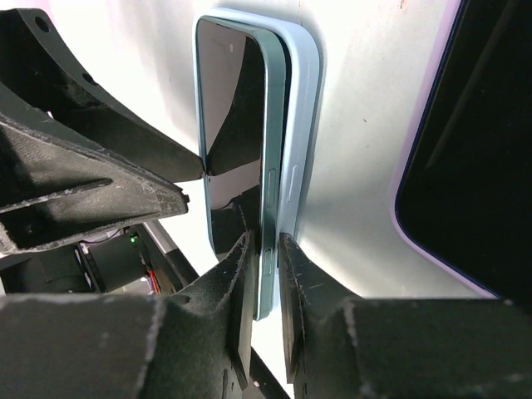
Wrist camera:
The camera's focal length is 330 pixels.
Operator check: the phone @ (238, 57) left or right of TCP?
left

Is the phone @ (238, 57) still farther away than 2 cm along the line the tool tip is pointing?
yes

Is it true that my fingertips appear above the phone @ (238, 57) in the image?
no

